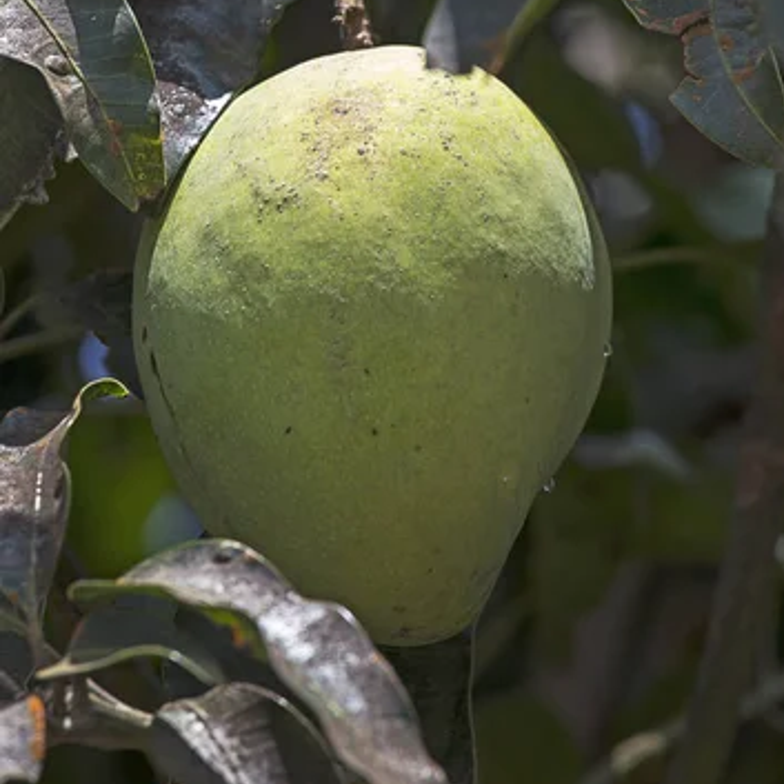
(1) The green mango seen at (374, 332) width? Give it in inches. Number only.
Solution: 3.9
(2) Report the depth value at the green mango seen at (374, 332). Give it in inches. Number only.
Solution: 23.9
(3) Estimate the distance that separates the green mango seen at (374, 332) and the curled leaf seen at (312, 669). Give it in inches. Number only.
Solution: 3.5
